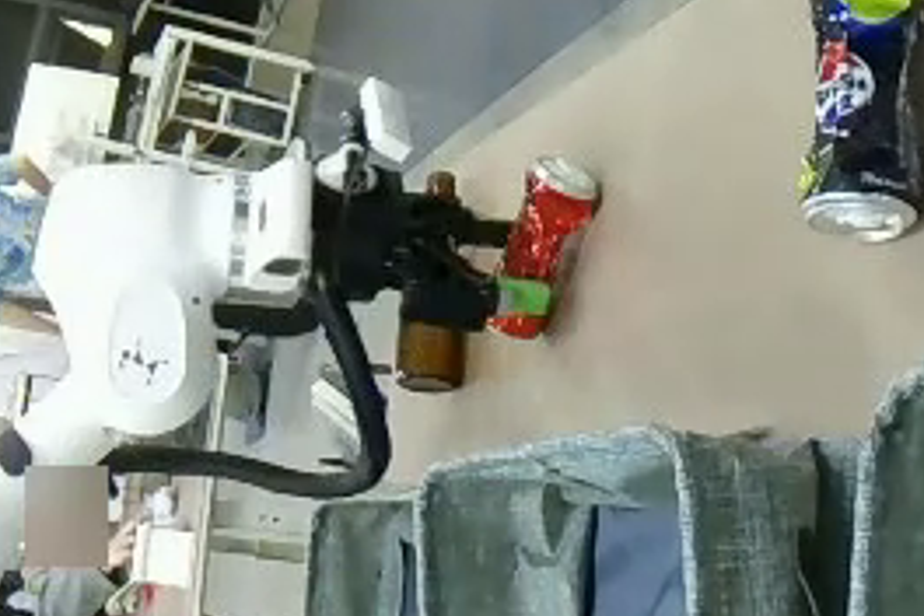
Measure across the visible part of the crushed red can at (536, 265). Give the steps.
Physical size ≈ 12.6 cm
Edge pixels: (514, 333), (570, 167)
Apparent size = sqrt((570 - 514)^2 + (333 - 167)^2) = 175 px
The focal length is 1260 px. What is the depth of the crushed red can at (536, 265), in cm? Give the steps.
Depth = focal length * physical size / apparent size = 1260 * 12.6 / 175 = 90.7 cm
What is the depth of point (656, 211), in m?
0.803
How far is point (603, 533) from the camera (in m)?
0.783
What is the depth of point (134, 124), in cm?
513.2
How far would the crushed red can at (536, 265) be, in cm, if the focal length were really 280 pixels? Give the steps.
Depth = focal length * physical size / apparent size = 280 * 12.6 / 175 = 20.2 cm
